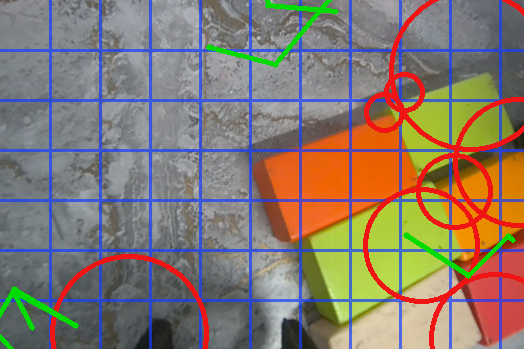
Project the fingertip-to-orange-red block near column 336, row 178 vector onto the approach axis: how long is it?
2.9 cm
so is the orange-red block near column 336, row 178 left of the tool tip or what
No
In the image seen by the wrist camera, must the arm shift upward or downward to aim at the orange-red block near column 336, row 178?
Up
